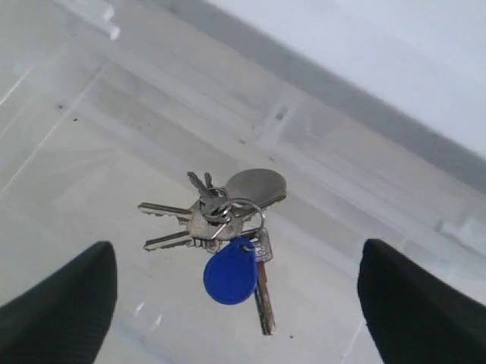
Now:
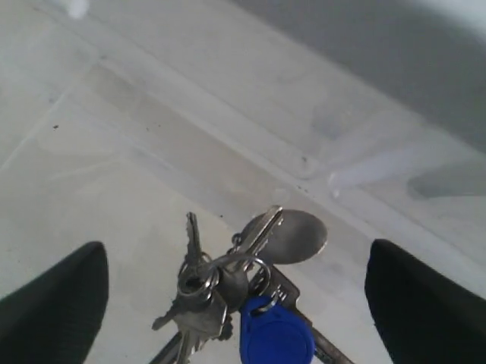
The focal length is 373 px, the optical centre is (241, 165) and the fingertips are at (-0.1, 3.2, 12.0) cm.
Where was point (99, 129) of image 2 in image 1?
[102, 129]
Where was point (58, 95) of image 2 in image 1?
[69, 103]
